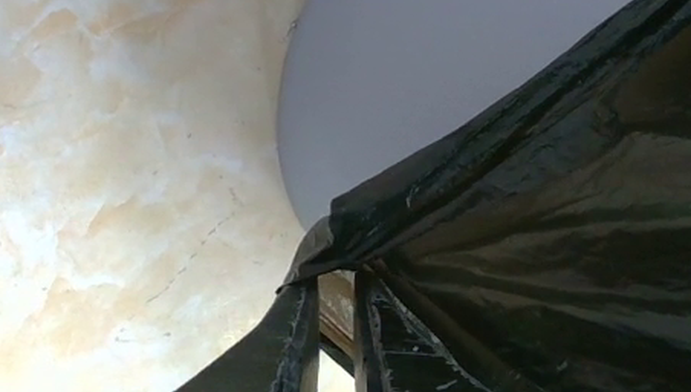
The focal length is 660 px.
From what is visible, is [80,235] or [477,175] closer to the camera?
[477,175]

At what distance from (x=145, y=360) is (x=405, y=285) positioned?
0.534 ft

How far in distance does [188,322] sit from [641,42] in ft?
0.678

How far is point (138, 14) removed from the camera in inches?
8.67

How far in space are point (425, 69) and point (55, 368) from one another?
0.175m

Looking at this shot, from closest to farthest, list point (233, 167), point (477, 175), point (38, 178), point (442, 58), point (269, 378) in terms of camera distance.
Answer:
point (269, 378) → point (477, 175) → point (442, 58) → point (38, 178) → point (233, 167)

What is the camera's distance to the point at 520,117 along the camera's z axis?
5.41 inches

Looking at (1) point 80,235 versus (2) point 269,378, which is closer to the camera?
(2) point 269,378

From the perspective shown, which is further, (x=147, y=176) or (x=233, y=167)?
(x=233, y=167)

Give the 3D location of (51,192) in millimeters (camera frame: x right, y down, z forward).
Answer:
(-101, -1, 224)

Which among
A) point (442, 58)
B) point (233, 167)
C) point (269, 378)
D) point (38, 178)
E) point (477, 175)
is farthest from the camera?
point (233, 167)

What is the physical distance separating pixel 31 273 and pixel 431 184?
15.9 centimetres

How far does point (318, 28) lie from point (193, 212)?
0.086 meters

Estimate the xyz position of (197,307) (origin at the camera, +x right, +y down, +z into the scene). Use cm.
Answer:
(-6.2, 4.7, 27.7)

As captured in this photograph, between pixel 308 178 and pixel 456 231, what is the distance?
0.132m

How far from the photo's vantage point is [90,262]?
241 millimetres

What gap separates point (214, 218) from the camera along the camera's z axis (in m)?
0.266

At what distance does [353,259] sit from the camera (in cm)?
14.9

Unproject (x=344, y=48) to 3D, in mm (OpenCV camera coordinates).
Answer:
(0, -52, 236)

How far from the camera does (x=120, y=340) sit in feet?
0.852

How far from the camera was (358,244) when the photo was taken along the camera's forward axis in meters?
0.150

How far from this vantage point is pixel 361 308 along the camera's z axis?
13.5cm

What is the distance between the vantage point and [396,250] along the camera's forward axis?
148 mm
